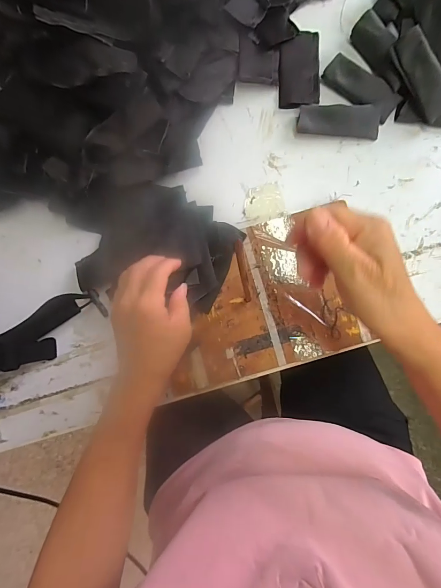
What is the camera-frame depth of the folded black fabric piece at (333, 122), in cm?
42.1
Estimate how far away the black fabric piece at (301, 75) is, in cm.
44.5
